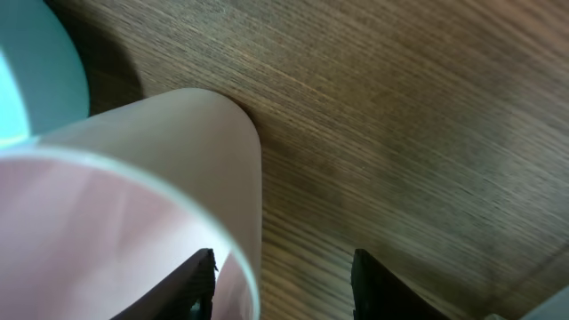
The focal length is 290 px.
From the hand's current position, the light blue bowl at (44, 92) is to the left.
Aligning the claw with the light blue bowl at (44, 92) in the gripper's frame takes 9.4 cm left and 4.7 cm up.
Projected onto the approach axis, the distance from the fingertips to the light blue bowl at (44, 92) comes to 4.1 cm.
